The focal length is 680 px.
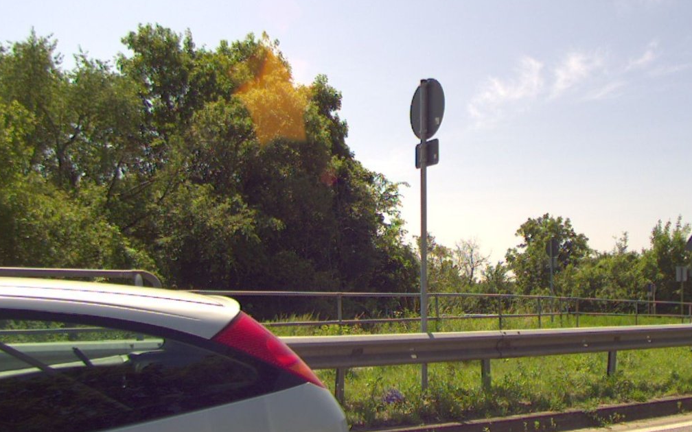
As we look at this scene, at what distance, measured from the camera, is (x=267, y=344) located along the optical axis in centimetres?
370

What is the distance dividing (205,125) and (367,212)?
1017 centimetres

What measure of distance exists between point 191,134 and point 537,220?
51028 mm

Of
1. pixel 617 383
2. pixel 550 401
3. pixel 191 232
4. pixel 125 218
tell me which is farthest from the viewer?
pixel 125 218

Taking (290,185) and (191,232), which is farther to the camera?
(290,185)

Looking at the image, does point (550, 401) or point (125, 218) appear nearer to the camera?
point (550, 401)

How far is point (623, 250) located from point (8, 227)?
179 ft

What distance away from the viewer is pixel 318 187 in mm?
24423

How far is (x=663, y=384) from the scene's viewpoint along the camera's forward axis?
8.17m

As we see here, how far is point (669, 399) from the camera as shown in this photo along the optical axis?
7.84m

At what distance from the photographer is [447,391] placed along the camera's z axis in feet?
22.7

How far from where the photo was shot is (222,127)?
23.1 metres

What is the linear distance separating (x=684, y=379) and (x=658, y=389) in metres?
0.58

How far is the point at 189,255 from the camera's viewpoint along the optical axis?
22.6 m

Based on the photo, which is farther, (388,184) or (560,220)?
(560,220)

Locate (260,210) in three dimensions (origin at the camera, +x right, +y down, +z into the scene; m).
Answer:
(-2.66, -0.16, 21.26)

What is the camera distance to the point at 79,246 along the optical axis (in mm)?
17053

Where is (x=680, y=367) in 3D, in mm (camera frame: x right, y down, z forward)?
(4755, 2060, 9353)

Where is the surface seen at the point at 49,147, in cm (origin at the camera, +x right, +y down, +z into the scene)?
(-1010, -219, 2355)

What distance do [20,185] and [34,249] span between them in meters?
2.53

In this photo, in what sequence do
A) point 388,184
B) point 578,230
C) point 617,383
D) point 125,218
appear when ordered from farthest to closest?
point 578,230 > point 388,184 > point 125,218 > point 617,383

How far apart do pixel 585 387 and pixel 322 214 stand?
19457mm

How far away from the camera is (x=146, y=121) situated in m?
24.6
